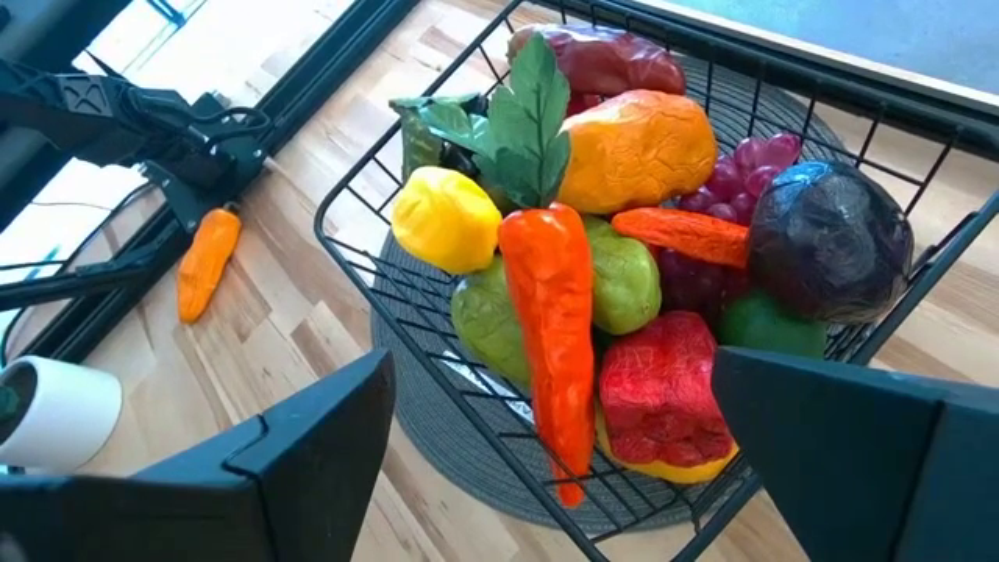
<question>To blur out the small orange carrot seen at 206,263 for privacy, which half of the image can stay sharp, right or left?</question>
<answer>right</answer>
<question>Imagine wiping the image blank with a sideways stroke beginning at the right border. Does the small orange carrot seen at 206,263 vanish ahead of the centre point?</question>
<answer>no</answer>
